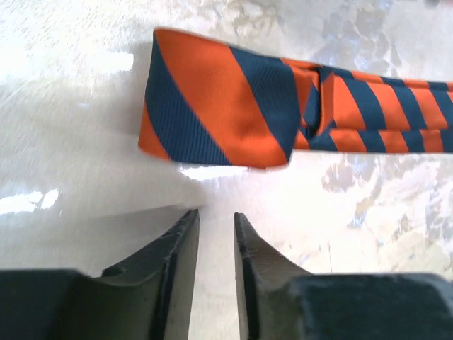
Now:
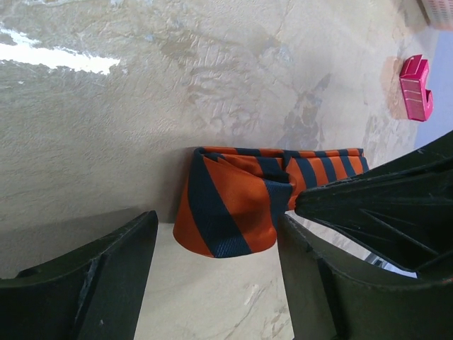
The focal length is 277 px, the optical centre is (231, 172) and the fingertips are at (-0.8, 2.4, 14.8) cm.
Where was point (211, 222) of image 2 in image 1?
[164, 113]
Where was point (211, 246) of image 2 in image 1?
[166, 143]
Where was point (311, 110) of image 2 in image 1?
[373, 16]
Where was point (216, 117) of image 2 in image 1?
[206, 7]
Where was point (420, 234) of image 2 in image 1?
out of view
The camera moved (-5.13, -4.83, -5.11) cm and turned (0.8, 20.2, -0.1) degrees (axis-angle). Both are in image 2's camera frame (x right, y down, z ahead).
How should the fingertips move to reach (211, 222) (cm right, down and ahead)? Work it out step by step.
Match in image 1: (164, 113)
Lens distortion: small
With the camera's turn undone = (164, 113) rotated by (-0.8, -20.2, 0.1) degrees = (46, 107)
Disparity in x = 46 − 211 = -165 px
Pixels from centre = 46 − 231 = -185 px
Depth = (focal length × move right − pixels from centre × move ahead) / disparity = (277 × (-5.13) − (-185) × (-5.11)) / (-165) = (-1421.01 − 945.35) / (-165) = -2366.36 / (-165) = 14.3 cm
Right of the camera = (x − centre x) × depth / focal length = (211 − 231) × 14.3 / 277 = -1.0 cm
Down from the camera = (y − centre y) × depth / focal length = (222 − 172) × 14.3 / 277 = 2.6 cm
Offset = (right, down, depth) − fingertips = (-1.0, 2.6, 14.3) − (-0.8, 2.4, 14.8) = (-0.2, 0.2, -0.5) cm
Would the fingertips close on that exact spot? yes
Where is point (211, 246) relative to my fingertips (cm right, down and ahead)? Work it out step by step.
Match in image 1: (166, 143)
Lens distortion: small
With the camera's turn undone = (166, 143) rotated by (-0.8, -20.2, 0.1) degrees = (49, 142)
Disparity in x = 49 − 211 = -162 px
Pixels from centre = 49 − 231 = -182 px
Depth = (focal length × move right − pixels from centre × move ahead) / disparity = (277 × (-5.13) − (-182) × (-5.11)) / (-162) = (-1421.01 − 930.02) / (-162) = -2351.03 / (-162) = 14.5 cm
Right of the camera = (x − centre x) × depth / focal length = (211 − 231) × 14.5 / 277 = -1.0 cm
Down from the camera = (y − centre y) × depth / focal length = (246 − 172) × 14.5 / 277 = 3.9 cm
Offset = (right, down, depth) − fingertips = (-1.0, 3.9, 14.5) − (-0.8, 2.4, 14.8) = (-0.2, 1.5, -0.3) cm
Would the fingertips close on that exact spot? yes
